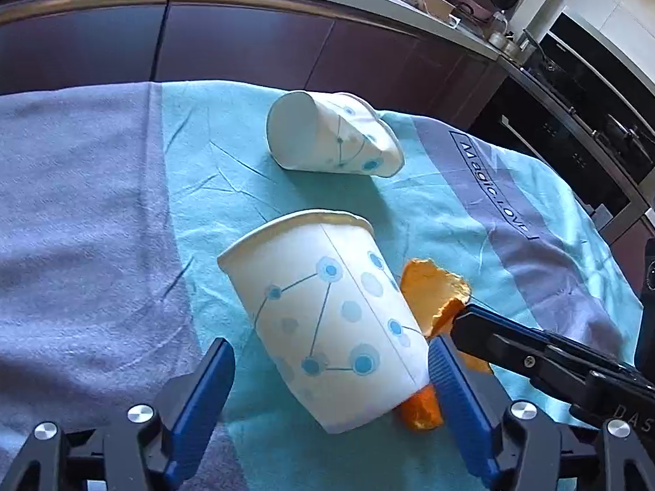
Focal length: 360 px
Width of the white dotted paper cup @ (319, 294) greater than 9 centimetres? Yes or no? no
